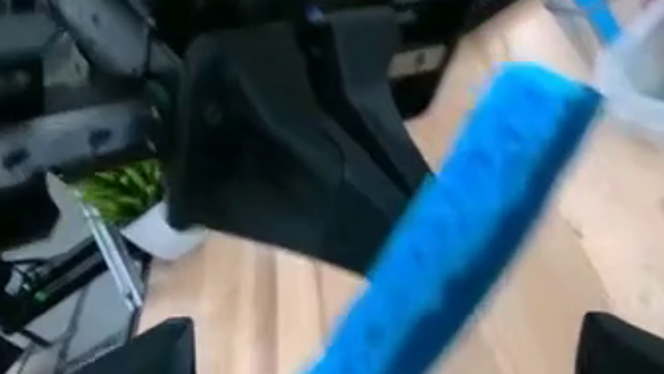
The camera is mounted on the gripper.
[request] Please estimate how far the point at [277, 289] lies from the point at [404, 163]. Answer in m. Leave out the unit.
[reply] 0.398
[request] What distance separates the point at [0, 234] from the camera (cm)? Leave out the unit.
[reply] 15.9
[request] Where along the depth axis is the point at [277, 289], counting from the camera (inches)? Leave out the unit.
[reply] 21.4
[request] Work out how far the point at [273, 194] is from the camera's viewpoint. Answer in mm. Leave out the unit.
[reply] 169
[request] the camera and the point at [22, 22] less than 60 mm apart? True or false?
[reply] false
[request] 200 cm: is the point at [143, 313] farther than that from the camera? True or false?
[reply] false
